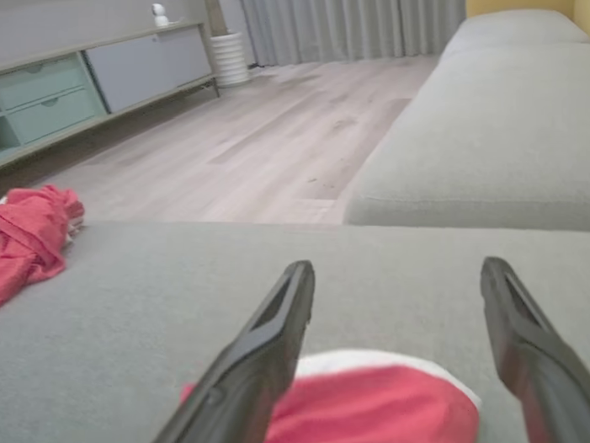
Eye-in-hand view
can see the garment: Y.
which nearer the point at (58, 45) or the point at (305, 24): The point at (58, 45).
